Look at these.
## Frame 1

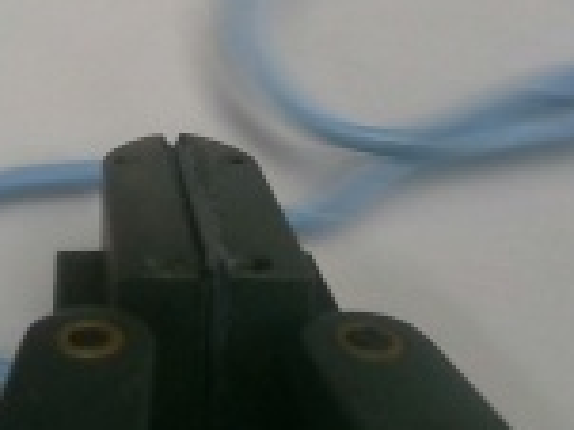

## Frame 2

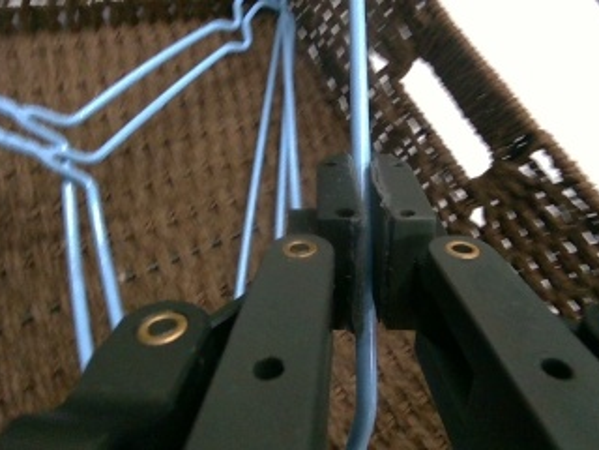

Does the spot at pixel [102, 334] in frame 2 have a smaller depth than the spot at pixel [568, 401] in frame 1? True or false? False.
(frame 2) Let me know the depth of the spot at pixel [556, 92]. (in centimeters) 41.8
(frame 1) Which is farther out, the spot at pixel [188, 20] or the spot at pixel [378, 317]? spot at pixel [188, 20]
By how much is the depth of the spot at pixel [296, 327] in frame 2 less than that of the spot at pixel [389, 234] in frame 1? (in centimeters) 8.2
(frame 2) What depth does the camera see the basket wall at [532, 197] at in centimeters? 19.3
